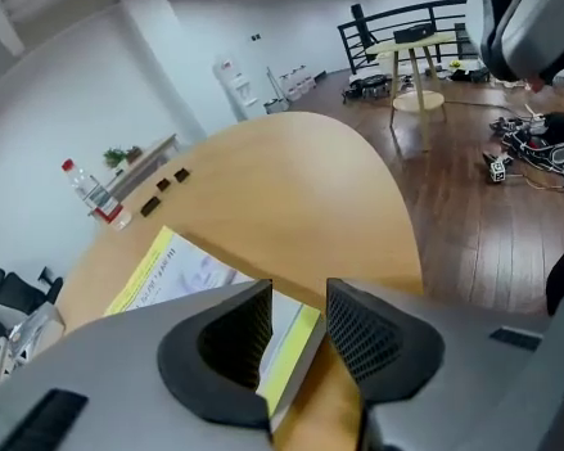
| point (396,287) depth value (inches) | 4.7 |
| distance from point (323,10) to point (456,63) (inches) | 154.9 |
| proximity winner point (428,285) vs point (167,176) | point (167,176) |
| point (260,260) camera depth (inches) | 7.6 |
